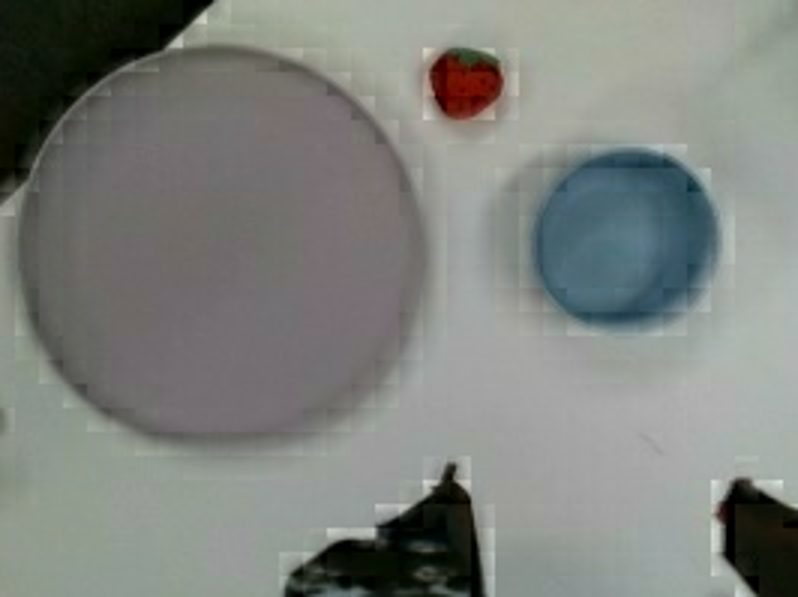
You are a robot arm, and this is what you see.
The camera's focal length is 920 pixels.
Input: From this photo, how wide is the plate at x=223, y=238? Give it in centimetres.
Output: About 24.9 cm, judging by the image.
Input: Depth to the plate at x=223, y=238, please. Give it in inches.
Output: About 22.7 in from the camera.
